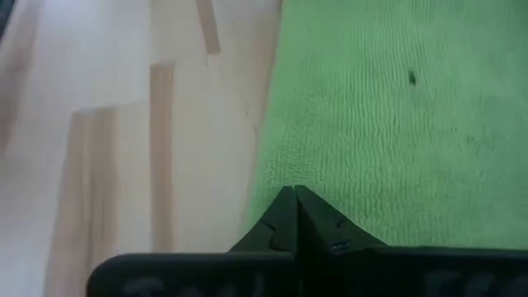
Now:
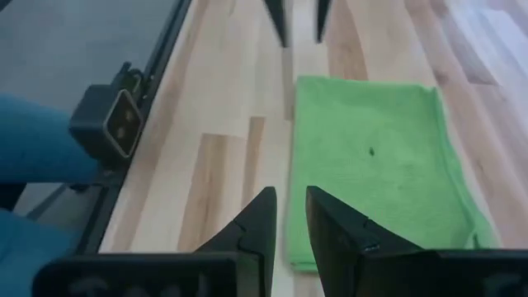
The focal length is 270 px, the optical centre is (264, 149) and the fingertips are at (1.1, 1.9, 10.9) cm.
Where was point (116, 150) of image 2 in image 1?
out of view
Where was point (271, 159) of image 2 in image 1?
[190, 122]
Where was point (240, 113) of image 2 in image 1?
[133, 66]
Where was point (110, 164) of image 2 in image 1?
out of view
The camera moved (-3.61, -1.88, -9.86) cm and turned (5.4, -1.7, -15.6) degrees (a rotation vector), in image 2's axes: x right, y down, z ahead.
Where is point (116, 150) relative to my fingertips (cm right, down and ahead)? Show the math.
In image 1: out of view, so can't triangulate
Estimated depth ≈ 20.0 cm
Right of the camera = (x - centre x) * depth / focal length = (116 - 264) * 20.0 / 270 = -11.0 cm
Down from the camera = (y - centre y) * depth / focal length = (150 - 149) * 20.0 / 270 = 0.1 cm
From the fingertips = (right, down, depth) - fingertips = (-11.0, 0.1, 20.0) - (1.1, 1.9, 10.9) = (-12.1, -1.8, 9.1) cm
Between the fingers? no
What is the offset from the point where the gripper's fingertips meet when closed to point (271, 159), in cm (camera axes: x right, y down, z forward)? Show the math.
In image 1: (190, 122)
Lens distortion: small
Corrected for the turn = (190, 122) rotated by (-5.4, 1.7, 15.6) degrees = (205, 130)
Disparity in x = 205 - 271 = -66 px
Pixels from centre = 205 - 264 = -59 px
Depth = (focal length * move right - pixels from centre * move ahead) / disparity = (270 * (-3.61) - (-59) * (-9.86)) / (-66) = (-974.7 - 581.74) / (-66) = -1556.44 / (-66) = 23.6 cm
Right of the camera = (x - centre x) * depth / focal length = (271 - 264) * 23.6 / 270 = 0.6 cm
Down from the camera = (y - centre y) * depth / focal length = (159 - 149) * 23.6 / 270 = 0.9 cm
From the fingertips = (right, down, depth) - fingertips = (0.6, 0.9, 23.6) - (1.1, 1.9, 10.9) = (-0.5, -1.0, 12.7) cm
Between the fingers? no
